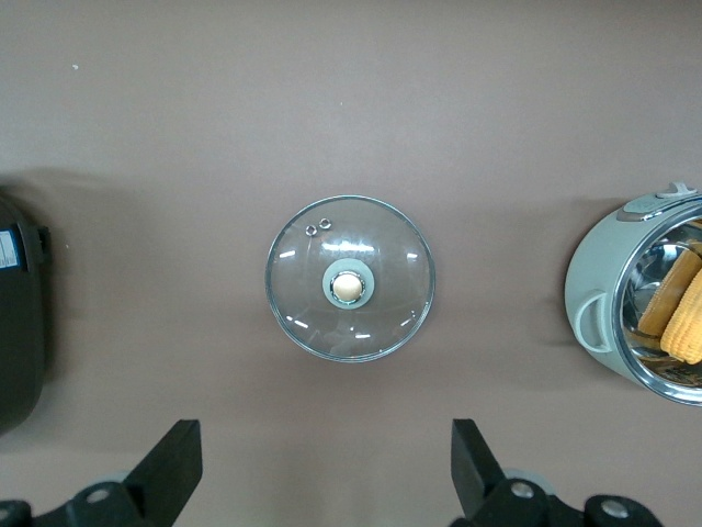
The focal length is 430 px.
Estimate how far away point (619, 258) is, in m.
0.486
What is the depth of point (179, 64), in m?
0.568
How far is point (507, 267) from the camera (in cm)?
60.2
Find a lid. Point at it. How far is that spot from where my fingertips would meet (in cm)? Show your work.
Where the fingertips would meet: at (327, 429), depth ≈ 16.4 cm
Lid: at (349, 269), depth ≈ 57.1 cm
Ahead = object depth - fingertip depth = 57.1 - 16.4 = 40.7 cm
Right of the fingertips ≈ 0.3 cm
Down from the fingertips ≈ -6.1 cm
Total distance = √(ahead² + right² + down²) = √(40.7² + 0.3² + (-6.1)²) = 41.2 cm
